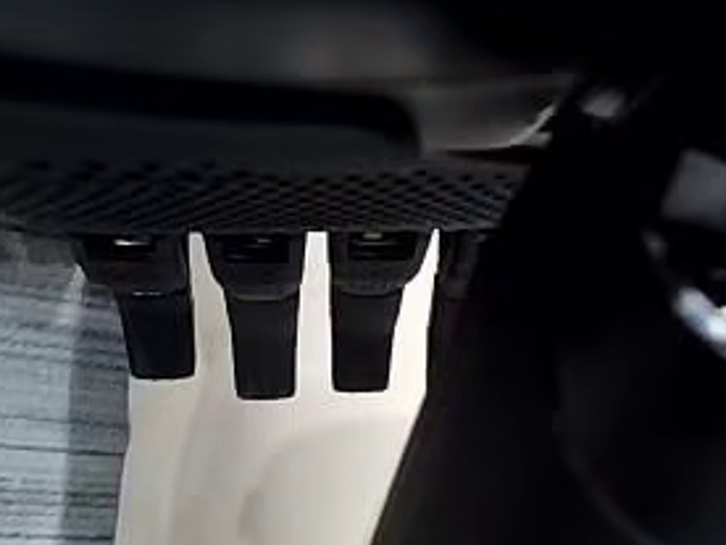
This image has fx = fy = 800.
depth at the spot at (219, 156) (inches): 2.6
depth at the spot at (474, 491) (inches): 2.9
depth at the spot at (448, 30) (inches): 2.2
